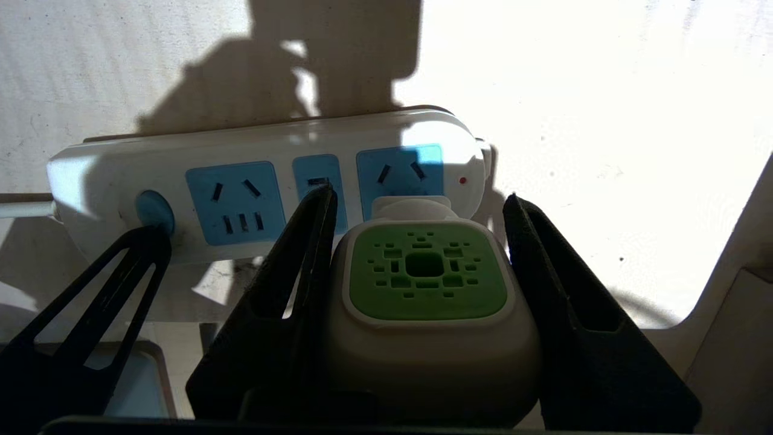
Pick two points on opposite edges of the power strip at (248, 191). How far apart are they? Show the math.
True size: about 19.3 cm
Opposite edges: (58, 211), (486, 167)
Apparent size = sqrt((486 - 58)^2 + (211 - 167)^2) = 430 px
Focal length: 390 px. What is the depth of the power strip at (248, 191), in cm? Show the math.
Distance from the camera = focal length * true size / apparent size = 390 * 19.3 / 430 = 17.5 cm
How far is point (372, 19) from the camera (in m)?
0.18
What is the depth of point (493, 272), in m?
0.09
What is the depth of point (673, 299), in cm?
26.3
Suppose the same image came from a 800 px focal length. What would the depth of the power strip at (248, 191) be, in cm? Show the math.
Distance from the camera = focal length * true size / apparent size = 800 * 19.3 / 430 = 35.9 cm
